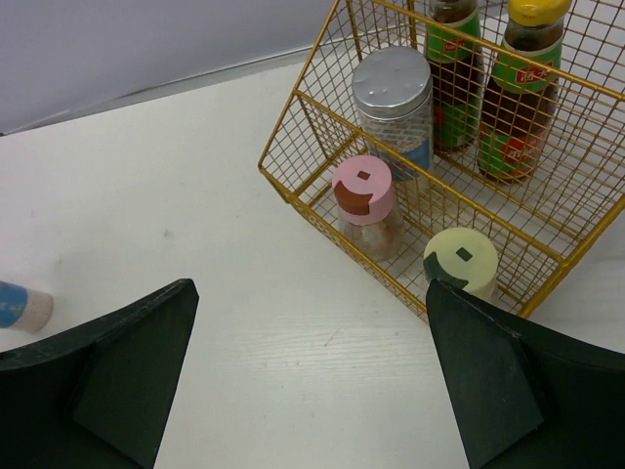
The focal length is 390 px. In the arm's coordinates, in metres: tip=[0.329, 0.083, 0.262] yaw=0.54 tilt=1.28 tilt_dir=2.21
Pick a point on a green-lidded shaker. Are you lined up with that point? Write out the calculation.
Green-lidded shaker: pixel (460, 260)
Where the gripper would land if lowered vertically: (395, 356)
Gap right in the image ≈ 0.063 m
Gap up in the image ≈ 0.043 m
Image right, in the arm's axes = (cos(yaw), sin(yaw)) = (cos(0.54), sin(0.54)) = (0.858, 0.514)
Image up, in the arm's axes = (-sin(yaw), cos(yaw)) = (-0.514, 0.858)
Move = gap right · image right + gap up · image up = 0.063 · (0.858, 0.514) + 0.043 · (-0.514, 0.858) = (0.032, 0.069) m
Goal = tip + move = (0.329, 0.083) + (0.032, 0.069) = (0.361, 0.152) m
Distance to move = √(0.032² + 0.069²) = 0.076 m
Lined up (within 0.02 m)? 0.076 ≥ 0.02, so no
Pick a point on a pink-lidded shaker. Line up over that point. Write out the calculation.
Pink-lidded shaker: pixel (363, 188)
Where the gripper would land if lowered vertically: (395, 356)
Gap right in the image ≈ 0.004 m
Gap up in the image ≈ 0.107 m
Image right, in the arm's axes = (cos(yaw), sin(yaw)) = (cos(0.54), sin(0.54)) = (0.858, 0.514)
Image up, in the arm's axes = (-sin(yaw), cos(yaw)) = (-0.514, 0.858)
Move = gap right · image right + gap up · image up = 0.004 · (0.858, 0.514) + 0.107 · (-0.514, 0.858) = (-0.052, 0.094) m
Goal = tip + move = (0.329, 0.083) + (-0.052, 0.094) = (0.277, 0.177) m
Distance to move = √((-0.052)² + 0.094²) = 0.107 m
Lined up to begin with (within 0.02 m)? 0.107 ≥ 0.02, so no
